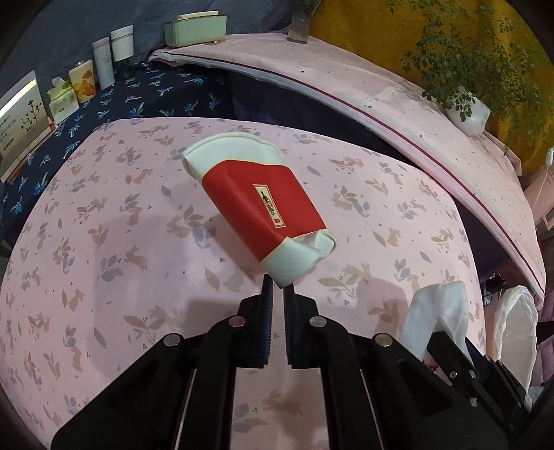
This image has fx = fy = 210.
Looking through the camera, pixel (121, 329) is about 11.9 cm away.
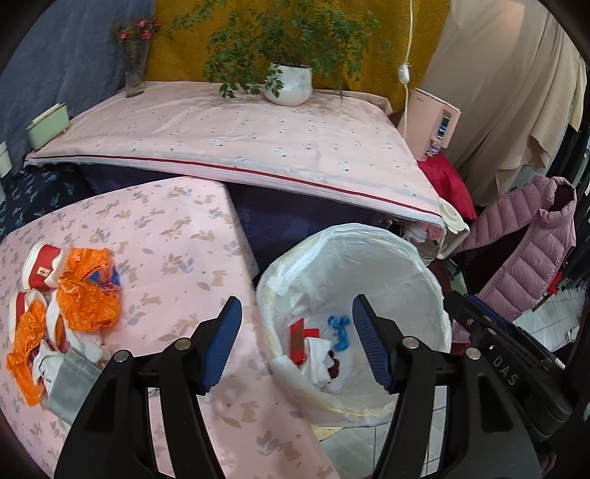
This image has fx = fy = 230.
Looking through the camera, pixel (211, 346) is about 7.6 cm away.
